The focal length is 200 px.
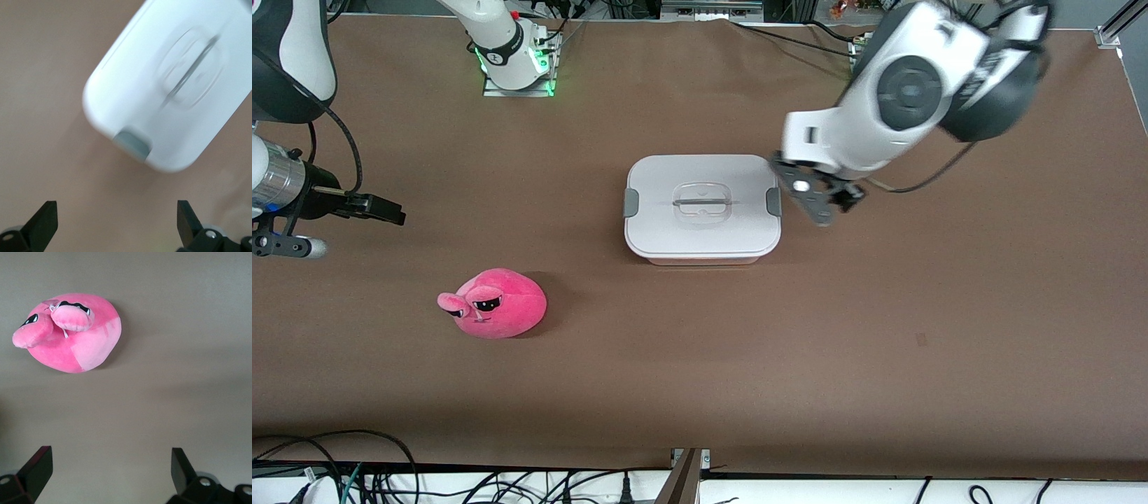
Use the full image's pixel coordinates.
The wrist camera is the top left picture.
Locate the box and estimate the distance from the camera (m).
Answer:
(186, 79), 0.340 m

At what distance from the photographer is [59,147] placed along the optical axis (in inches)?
18.23

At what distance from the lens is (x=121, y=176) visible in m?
0.507

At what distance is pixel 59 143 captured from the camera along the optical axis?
46.1cm

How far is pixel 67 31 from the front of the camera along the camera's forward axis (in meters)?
0.419

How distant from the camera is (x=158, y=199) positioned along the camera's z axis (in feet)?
1.773

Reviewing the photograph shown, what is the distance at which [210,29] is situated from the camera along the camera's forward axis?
33.1cm

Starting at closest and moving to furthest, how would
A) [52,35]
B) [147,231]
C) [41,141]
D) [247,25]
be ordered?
[247,25]
[52,35]
[41,141]
[147,231]

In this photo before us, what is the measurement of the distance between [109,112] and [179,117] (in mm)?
123

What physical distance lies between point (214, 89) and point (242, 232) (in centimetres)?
52.5

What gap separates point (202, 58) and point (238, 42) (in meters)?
0.073

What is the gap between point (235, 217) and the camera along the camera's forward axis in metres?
0.604

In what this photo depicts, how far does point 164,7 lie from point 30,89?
30.2 cm

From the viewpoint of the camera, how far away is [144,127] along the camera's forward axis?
341 mm

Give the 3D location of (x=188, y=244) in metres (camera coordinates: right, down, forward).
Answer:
(0.036, 0.068, 0.115)

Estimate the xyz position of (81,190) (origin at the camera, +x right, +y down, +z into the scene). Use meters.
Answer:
(-0.109, 0.157, 0.493)

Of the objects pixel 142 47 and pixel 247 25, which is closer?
pixel 142 47

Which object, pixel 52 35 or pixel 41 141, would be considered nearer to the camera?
pixel 52 35
